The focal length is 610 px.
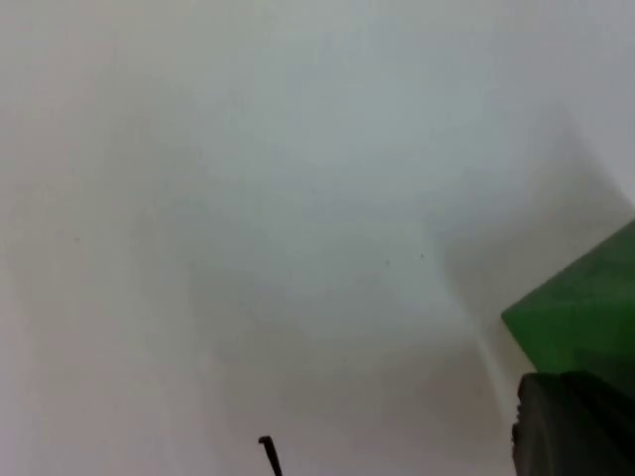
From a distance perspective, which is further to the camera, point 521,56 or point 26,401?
point 521,56

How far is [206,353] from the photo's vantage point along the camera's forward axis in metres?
0.14

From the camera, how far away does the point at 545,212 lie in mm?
159

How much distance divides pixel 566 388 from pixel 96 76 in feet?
0.41

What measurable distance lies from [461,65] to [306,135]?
0.05 m

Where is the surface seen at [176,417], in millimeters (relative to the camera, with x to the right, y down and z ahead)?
(-33, 38, 138)

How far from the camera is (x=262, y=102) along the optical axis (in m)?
0.15

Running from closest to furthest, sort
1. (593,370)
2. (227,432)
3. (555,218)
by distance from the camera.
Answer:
(593,370) → (227,432) → (555,218)

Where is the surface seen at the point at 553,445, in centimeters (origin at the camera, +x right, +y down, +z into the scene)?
(3.4, 2.9, 9.1)

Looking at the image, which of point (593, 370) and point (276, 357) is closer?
point (593, 370)

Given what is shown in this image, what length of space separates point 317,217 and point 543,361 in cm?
6.2

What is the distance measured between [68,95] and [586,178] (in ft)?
0.44

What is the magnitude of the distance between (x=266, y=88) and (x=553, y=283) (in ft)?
0.28

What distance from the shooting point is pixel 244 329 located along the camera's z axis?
14.3cm

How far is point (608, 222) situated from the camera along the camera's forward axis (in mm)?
162

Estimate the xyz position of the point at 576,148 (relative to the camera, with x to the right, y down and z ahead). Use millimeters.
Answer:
(68, -27, 164)

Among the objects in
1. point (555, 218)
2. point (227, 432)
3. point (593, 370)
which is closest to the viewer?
point (593, 370)

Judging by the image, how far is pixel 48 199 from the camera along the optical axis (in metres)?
0.14

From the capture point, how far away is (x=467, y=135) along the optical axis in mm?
160

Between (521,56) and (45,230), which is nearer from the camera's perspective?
(45,230)

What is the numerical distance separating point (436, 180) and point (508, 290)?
0.03 m

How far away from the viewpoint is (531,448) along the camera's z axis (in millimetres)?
110

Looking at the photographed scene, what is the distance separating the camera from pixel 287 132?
15.3 cm
